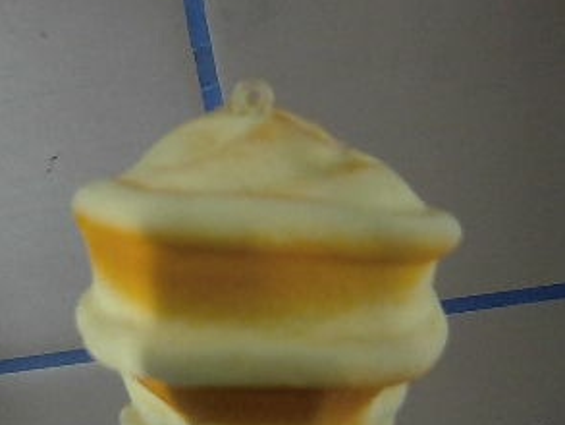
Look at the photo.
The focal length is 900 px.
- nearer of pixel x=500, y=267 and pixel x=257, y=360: pixel x=257, y=360
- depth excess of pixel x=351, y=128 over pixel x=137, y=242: 369 millimetres
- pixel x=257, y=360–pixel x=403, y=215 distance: 27 millimetres
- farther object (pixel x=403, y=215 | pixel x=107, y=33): pixel x=107, y=33
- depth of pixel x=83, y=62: 462 millimetres
